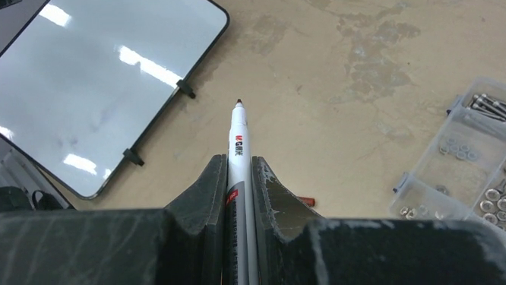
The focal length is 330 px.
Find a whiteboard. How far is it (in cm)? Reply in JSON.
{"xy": [92, 65], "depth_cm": 58.5}
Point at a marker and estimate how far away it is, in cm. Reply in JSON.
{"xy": [238, 140], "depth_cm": 14.6}
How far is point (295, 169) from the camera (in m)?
0.46
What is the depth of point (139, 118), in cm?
57.6
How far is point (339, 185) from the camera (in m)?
0.43
